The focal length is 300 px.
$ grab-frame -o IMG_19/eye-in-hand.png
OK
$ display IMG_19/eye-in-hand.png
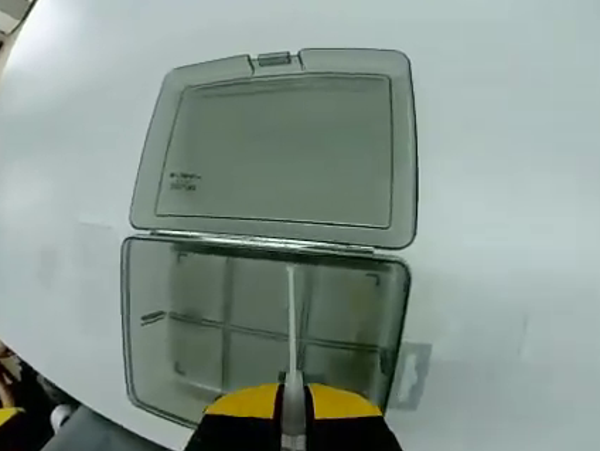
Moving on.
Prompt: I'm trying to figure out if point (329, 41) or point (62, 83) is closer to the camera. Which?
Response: point (329, 41)

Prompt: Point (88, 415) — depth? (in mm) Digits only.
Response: 217

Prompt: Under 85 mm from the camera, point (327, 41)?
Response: no

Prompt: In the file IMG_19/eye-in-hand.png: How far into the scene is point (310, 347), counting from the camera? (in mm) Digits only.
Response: 179

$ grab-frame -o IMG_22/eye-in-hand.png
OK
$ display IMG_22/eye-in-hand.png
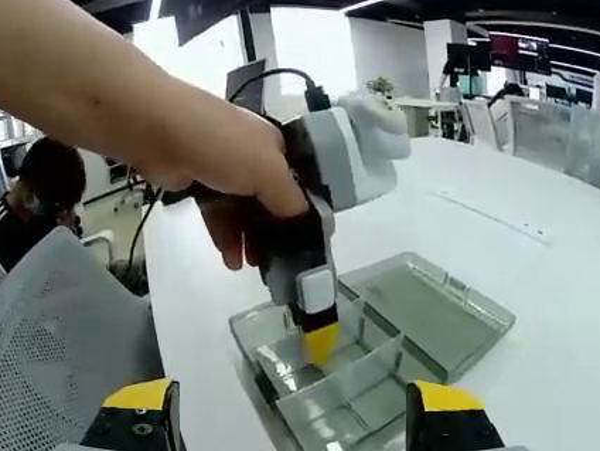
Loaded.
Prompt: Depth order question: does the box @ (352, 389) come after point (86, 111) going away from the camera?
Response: yes

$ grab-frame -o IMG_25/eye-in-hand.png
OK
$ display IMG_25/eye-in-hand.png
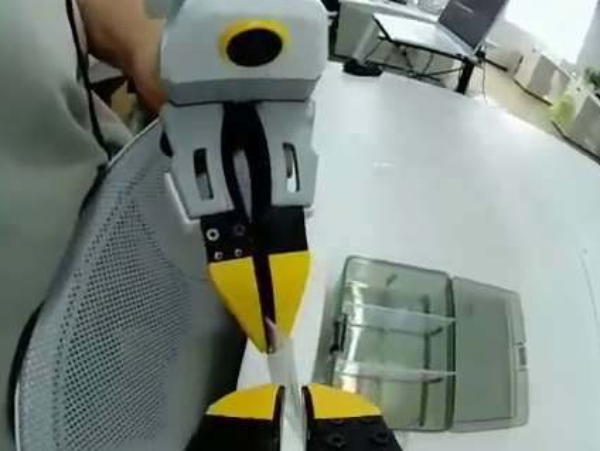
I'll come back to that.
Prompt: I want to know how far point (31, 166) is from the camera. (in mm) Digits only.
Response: 123

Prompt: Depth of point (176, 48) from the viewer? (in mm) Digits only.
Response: 100

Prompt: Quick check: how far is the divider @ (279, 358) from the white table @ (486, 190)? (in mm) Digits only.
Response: 485

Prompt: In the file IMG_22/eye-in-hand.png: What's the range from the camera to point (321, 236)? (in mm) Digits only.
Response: 175

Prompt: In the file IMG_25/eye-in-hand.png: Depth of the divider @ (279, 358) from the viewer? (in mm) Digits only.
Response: 123

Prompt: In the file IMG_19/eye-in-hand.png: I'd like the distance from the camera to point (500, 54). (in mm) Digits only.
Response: 162

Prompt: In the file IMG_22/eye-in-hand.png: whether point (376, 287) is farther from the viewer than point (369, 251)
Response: no

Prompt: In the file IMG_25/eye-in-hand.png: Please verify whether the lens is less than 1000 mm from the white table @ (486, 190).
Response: yes

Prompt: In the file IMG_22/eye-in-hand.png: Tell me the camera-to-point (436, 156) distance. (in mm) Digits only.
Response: 898

